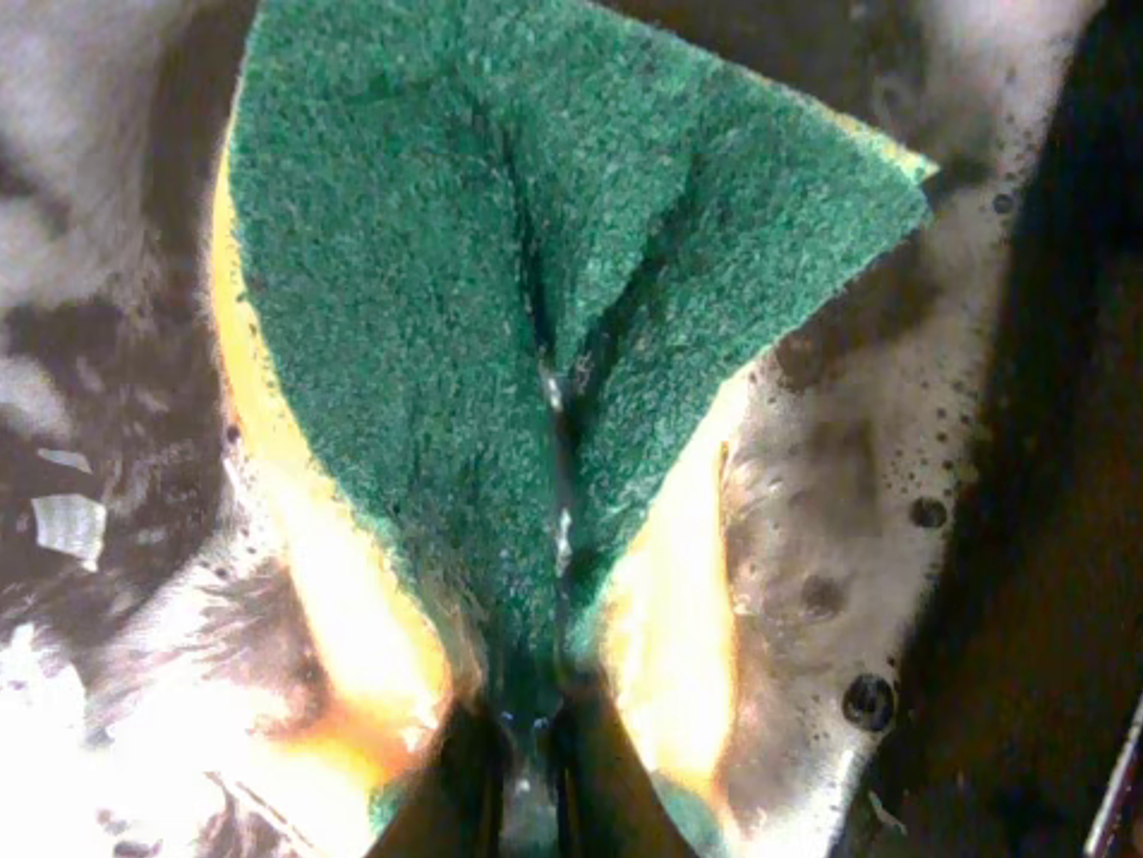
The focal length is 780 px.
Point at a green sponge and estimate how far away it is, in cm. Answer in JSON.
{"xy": [540, 195], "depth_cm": 8.9}
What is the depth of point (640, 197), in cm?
9.0
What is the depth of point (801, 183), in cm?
9.3
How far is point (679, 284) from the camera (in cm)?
9.2
